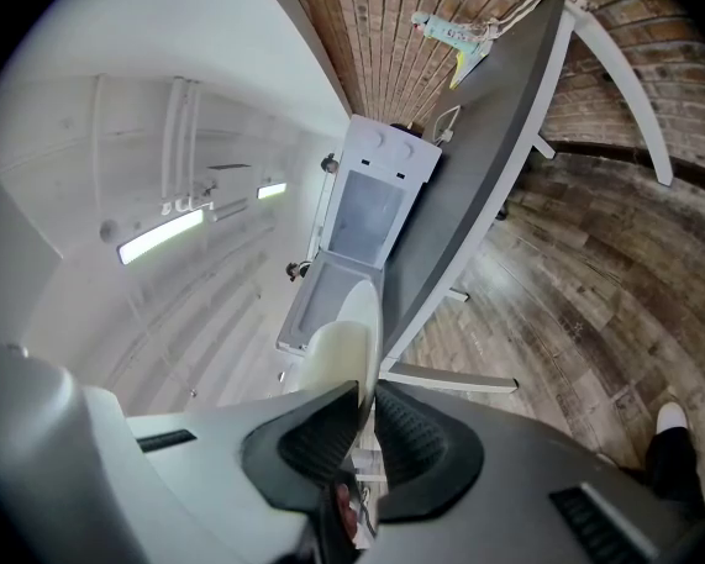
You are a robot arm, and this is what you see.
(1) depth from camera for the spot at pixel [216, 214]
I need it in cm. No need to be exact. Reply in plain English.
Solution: The spot at pixel [216, 214] is at a depth of 230cm.
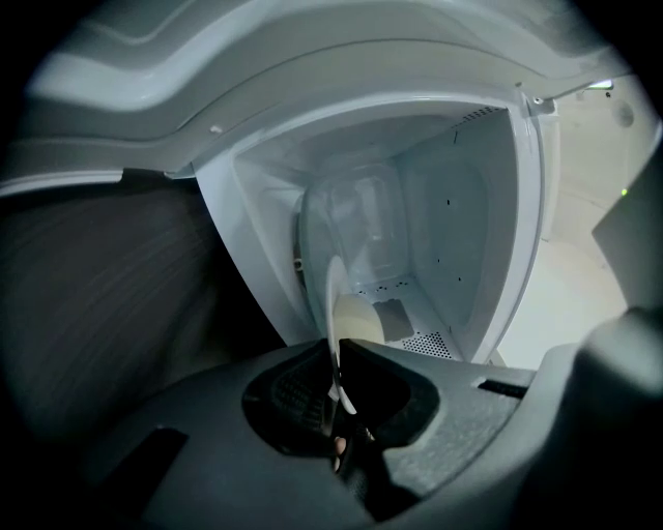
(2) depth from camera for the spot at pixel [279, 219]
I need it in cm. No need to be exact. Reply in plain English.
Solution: The spot at pixel [279, 219] is at a depth of 13cm.
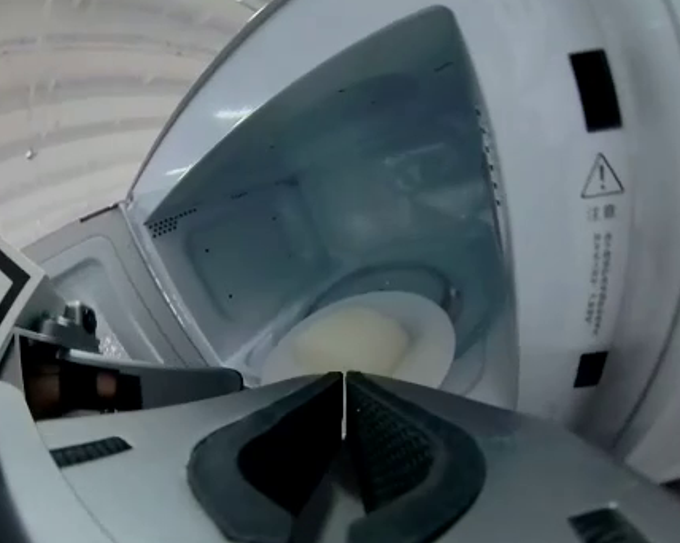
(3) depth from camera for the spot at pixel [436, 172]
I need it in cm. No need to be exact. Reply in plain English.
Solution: The spot at pixel [436, 172] is at a depth of 29cm.
